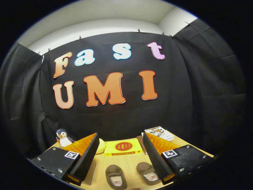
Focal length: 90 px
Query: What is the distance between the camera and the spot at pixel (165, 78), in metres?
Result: 0.823
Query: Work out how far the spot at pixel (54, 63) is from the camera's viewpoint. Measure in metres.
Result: 0.728
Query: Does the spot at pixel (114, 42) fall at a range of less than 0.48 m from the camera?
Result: no
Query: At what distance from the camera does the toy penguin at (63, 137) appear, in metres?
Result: 0.454
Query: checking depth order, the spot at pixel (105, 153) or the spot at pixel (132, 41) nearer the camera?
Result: spot at pixel (105, 153)
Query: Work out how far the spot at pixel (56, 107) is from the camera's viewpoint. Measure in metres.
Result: 0.706
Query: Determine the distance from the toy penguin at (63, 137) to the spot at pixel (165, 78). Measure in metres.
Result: 1.120
